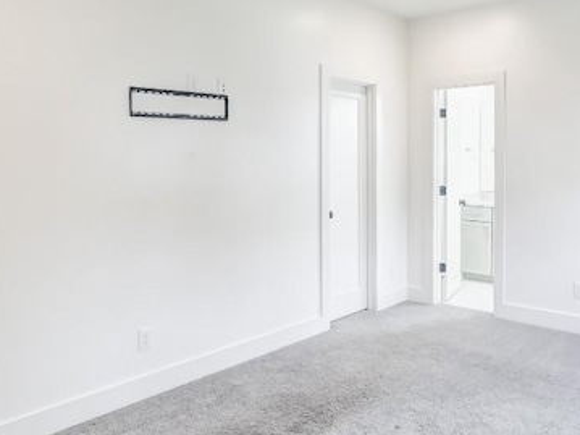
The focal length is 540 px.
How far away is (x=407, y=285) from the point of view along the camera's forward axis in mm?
5157

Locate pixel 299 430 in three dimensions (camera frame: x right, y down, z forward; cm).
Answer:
(7, 106, 282)

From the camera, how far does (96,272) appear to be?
310 cm

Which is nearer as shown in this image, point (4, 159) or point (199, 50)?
point (4, 159)

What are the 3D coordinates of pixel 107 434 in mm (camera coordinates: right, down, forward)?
(-877, 1063, 2959)

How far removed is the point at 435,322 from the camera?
4.42m

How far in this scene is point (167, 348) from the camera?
135 inches

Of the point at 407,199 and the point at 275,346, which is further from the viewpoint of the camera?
the point at 407,199

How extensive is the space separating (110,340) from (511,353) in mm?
2571

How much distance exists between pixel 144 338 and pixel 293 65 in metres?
2.10

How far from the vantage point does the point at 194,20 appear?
336 cm

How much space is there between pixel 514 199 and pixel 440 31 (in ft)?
5.53

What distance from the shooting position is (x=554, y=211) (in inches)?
159

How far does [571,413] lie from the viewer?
2769mm

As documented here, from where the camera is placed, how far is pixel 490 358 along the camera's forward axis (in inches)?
142

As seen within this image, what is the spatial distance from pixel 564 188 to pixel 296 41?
7.83 feet

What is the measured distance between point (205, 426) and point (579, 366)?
7.70 feet

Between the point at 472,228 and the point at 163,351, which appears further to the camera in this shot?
the point at 472,228

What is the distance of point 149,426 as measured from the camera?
3.01m

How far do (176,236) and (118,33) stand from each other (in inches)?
47.4

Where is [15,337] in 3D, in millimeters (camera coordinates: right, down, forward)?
(-1273, 553, 2861)

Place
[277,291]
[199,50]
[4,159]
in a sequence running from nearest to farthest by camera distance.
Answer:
[4,159]
[199,50]
[277,291]

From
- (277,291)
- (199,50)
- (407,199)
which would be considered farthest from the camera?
(407,199)
